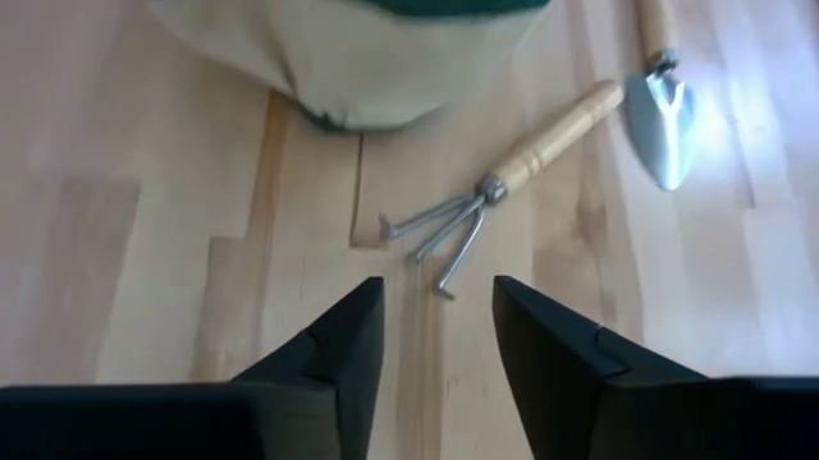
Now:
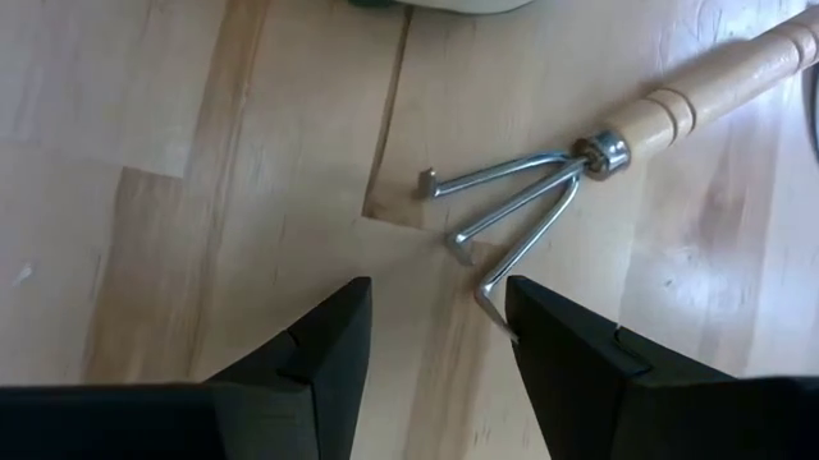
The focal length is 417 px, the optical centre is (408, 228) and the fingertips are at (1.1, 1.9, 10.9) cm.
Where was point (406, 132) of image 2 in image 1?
[370, 199]
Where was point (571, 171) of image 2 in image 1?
[476, 204]
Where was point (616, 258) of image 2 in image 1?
[523, 255]
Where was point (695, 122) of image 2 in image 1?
[541, 161]
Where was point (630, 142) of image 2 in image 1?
[504, 181]
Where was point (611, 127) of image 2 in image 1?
[491, 173]
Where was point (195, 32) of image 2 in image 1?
[245, 162]
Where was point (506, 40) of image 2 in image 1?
[421, 139]
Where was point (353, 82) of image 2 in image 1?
[335, 176]
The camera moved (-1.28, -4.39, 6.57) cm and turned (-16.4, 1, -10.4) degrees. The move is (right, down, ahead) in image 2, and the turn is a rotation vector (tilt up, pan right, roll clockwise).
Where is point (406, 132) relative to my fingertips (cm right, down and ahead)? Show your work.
Same point in image 1: (370, 199)
Lens distortion: small
Without the rotation = (370, 199) rotated by (16.4, -1, 10.4) degrees = (377, 66)
Disparity in y = 66 - 132 = -66 px
Pixels from centre = 66 - 228 = -162 px
Depth = (focal length * move down - pixels from centre * move ahead) / disparity = (417 * (-4.39) - (-162) * 6.57) / (-66) = (-1830.63 - (-1064.34)) / (-66) = -766.29 / (-66) = 11.6 cm
Right of the camera = (x - centre x) * depth / focal length = (406 - 408) * 11.6 / 417 = -0.1 cm
Down from the camera = (y - centre y) * depth / focal length = (132 - 228) * 11.6 / 417 = -2.7 cm
From the fingertips = (right, down, depth) - fingertips = (-0.1, -2.7, 11.6) - (1.1, 1.9, 10.9) = (-1.2, -4.6, 0.7) cm
Between the fingers? no
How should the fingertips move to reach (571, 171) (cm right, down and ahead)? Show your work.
Same point in image 1: (476, 204)
Lens distortion: small
Without the rotation = (476, 204) rotated by (16.4, -1, 10.4) degrees = (487, 93)
Disparity in x = 487 - 571 = -84 px
Pixels from centre = 487 - 408 = 79 px
Depth = (focal length * move right - pixels from centre * move ahead) / disparity = (417 * (-1.28) - 79 * 6.57) / (-84) = (-533.76 - 519.03) / (-84) = -1052.79 / (-84) = 12.5 cm
Right of the camera = (x - centre x) * depth / focal length = (571 - 408) * 12.5 / 417 = 4.9 cm
Down from the camera = (y - centre y) * depth / focal length = (171 - 228) * 12.5 / 417 = -1.7 cm
From the fingertips = (right, down, depth) - fingertips = (4.9, -1.7, 12.5) - (1.1, 1.9, 10.9) = (3.8, -3.6, 1.6) cm
Between the fingers? no
